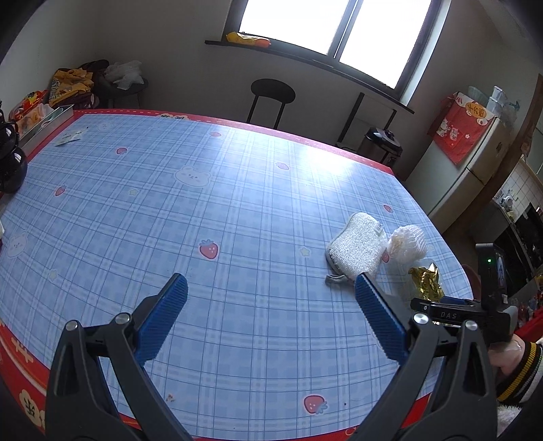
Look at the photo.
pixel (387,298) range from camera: 8.1 cm
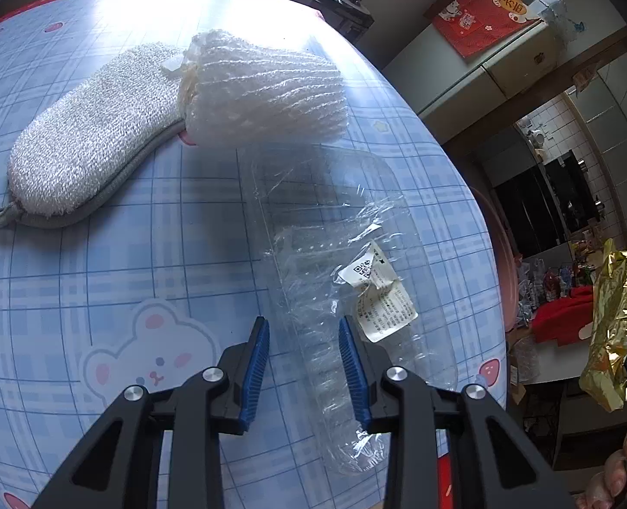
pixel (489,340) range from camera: 18.2 cm
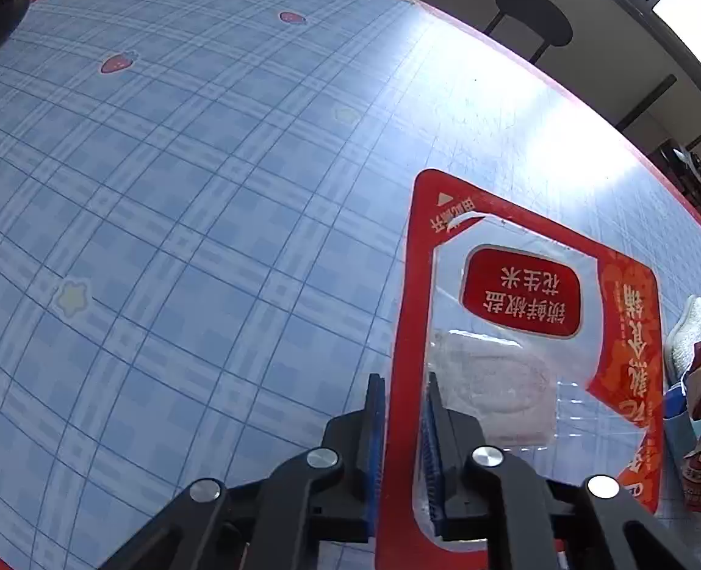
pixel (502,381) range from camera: 10.5 cm
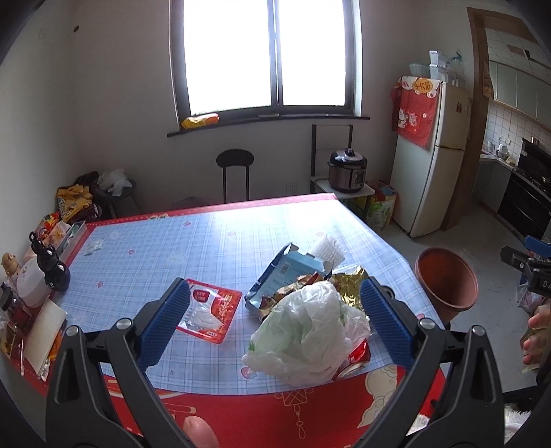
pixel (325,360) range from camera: 23.9 cm
